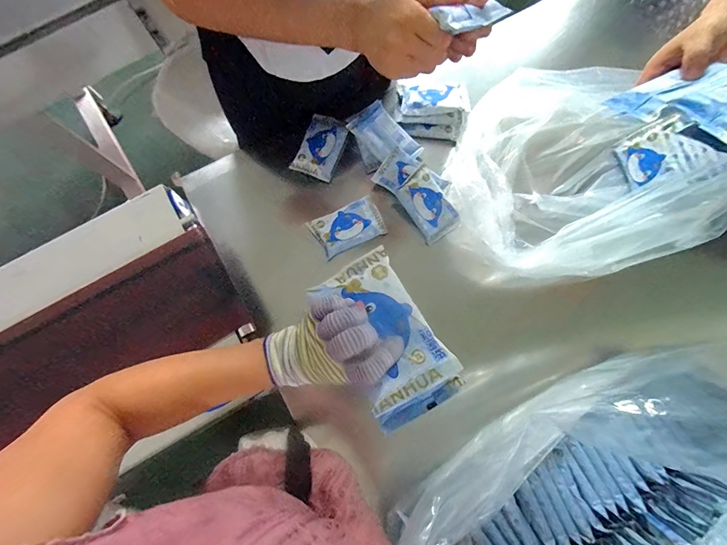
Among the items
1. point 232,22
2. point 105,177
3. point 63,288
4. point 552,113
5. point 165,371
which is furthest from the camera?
point 105,177

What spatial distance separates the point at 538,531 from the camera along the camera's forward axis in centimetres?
51.2

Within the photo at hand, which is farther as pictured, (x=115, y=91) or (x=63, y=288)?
(x=115, y=91)

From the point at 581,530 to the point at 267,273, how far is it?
73.6 centimetres

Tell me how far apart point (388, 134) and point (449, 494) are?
2.030 ft

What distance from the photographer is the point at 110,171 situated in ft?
5.230

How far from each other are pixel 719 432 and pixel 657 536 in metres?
0.174

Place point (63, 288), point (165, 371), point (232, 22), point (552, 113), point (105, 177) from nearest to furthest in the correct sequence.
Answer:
point (165, 371), point (232, 22), point (63, 288), point (552, 113), point (105, 177)

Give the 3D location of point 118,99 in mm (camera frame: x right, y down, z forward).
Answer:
(-1160, -818, 1638)

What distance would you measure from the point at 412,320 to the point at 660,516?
543 mm

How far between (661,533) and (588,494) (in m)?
0.091

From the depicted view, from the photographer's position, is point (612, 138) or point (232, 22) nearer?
point (232, 22)

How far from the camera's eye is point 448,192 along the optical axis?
2.313 feet

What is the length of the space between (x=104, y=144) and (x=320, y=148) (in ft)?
4.461

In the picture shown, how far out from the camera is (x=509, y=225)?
23.82 inches

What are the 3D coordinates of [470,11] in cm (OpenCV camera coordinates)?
(10.5, -25.6, 33.9)

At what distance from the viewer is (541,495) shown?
520 mm

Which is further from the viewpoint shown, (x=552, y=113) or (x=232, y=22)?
(x=552, y=113)

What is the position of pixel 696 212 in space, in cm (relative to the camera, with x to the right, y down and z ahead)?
(56.6, -10.3, 58.8)

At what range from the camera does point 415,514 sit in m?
0.436

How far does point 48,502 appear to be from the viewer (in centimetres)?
22.1

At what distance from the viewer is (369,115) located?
70.8 centimetres

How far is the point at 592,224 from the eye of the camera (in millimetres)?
598
